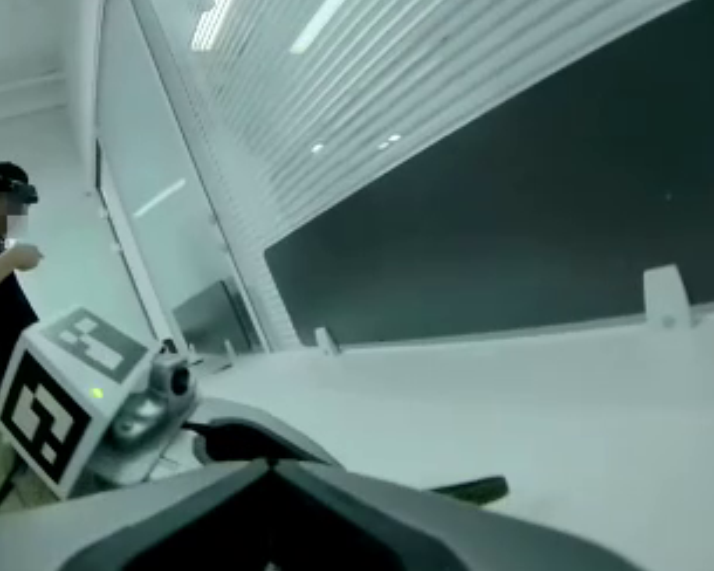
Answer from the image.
Between pixel x=347, y=148 and pixel x=197, y=242, the one that comes first in depth is pixel x=347, y=148.
The camera is separated from pixel x=471, y=249 by 16 inches.
Between pixel x=579, y=319 and pixel x=122, y=204, the one that comes first in depth is pixel x=579, y=319.
Of pixel x=265, y=76 and pixel x=115, y=150, the more distant from the viewpoint is pixel x=115, y=150.
A string stretched from pixel x=115, y=150 to pixel x=197, y=242 would measure 36 inches.
